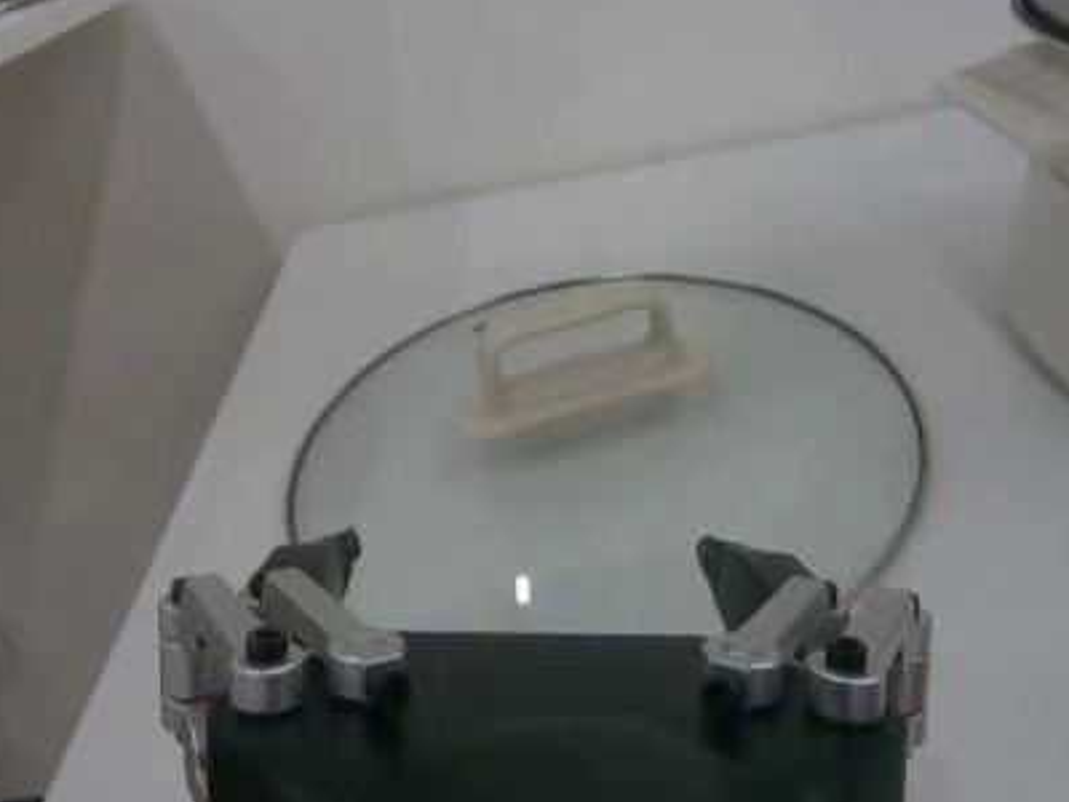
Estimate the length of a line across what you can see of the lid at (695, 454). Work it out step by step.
Real size ≈ 28.2 cm
Edge pixels: (300, 454), (926, 454)
Apparent size = 926 − 300 = 626 px
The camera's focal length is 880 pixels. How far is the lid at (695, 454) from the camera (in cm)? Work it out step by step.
Distance = focal length × real size ÷ apparent size = 880 × 28.2 ÷ 626 = 39.6 cm
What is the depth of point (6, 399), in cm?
76.9
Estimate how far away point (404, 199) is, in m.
0.684
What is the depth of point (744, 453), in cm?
37.8
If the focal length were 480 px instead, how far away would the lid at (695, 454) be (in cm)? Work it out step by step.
Distance = focal length × real size ÷ apparent size = 480 × 28.2 ÷ 626 = 21.6 cm
